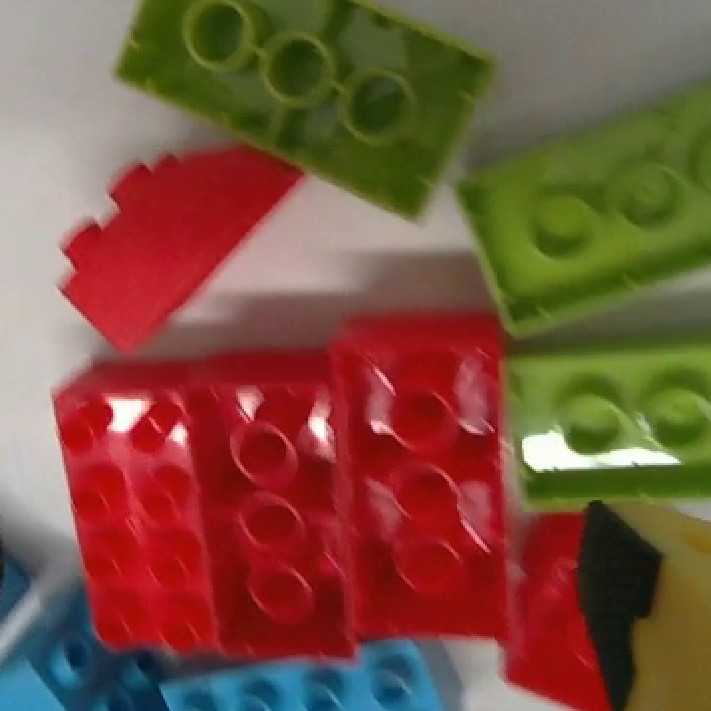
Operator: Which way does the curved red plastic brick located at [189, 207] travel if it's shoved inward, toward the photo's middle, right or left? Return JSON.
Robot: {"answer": "right"}
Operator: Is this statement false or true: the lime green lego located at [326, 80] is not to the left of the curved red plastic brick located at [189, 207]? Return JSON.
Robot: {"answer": "true"}
